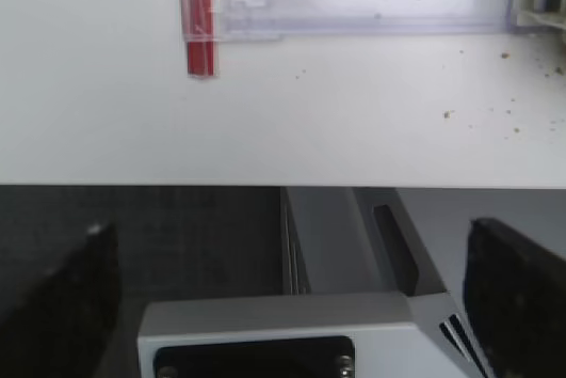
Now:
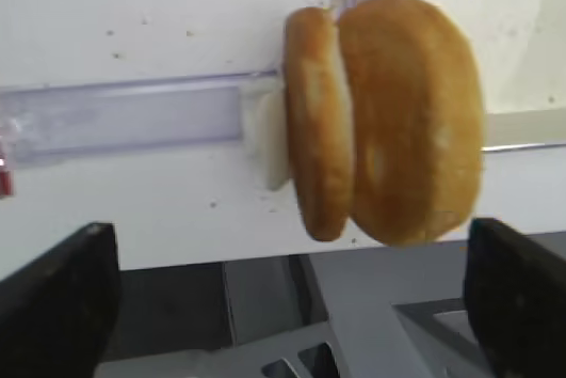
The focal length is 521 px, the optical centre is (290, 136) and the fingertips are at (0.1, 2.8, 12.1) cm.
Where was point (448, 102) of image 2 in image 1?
out of view
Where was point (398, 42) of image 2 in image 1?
out of view
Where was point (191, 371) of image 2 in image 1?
[404, 315]
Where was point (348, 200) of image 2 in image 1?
out of view
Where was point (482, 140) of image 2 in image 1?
out of view
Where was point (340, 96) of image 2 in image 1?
out of view
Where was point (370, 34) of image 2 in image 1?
out of view
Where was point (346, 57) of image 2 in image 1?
out of view
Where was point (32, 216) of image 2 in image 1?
[235, 107]
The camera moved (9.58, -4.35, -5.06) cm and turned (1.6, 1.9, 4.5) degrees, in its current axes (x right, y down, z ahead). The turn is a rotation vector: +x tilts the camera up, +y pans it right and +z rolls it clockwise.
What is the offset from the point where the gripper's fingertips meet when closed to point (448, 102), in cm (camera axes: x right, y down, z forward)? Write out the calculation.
In image 1: out of view, so can't triangulate
Estimated depth: about 15.8 cm
Right of the camera = (x - centre x) * depth / focal length = (448 - 290) * 15.8 / 521 = 4.8 cm
Down from the camera = (y - centre y) * depth / focal length = (102 - 136) * 15.8 / 521 = -1.0 cm
From the fingertips = (right, down, depth) - fingertips = (4.8, -1.0, 15.8) - (0.1, 2.8, 12.1) = (4.7, -3.8, 3.7) cm
Would closing now pinch that exact spot? no
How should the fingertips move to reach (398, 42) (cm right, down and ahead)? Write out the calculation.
In image 1: out of view, so can't triangulate
Estimated depth: about 17.1 cm
Right of the camera = (x - centre x) * depth / focal length = (398 - 290) * 17.1 / 521 = 3.5 cm
Down from the camera = (y - centre y) * depth / focal length = (42 - 136) * 17.1 / 521 = -3.1 cm
From the fingertips = (right, down, depth) - fingertips = (3.5, -3.1, 17.1) - (0.1, 2.8, 12.1) = (3.4, -5.9, 5.0) cm
Would closing now pinch that exact spot? no
